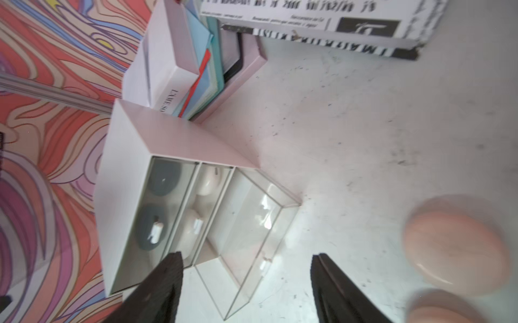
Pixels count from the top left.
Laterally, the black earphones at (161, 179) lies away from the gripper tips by 9 centimeters left.
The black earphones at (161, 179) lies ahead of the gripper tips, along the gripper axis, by 9 centimeters.
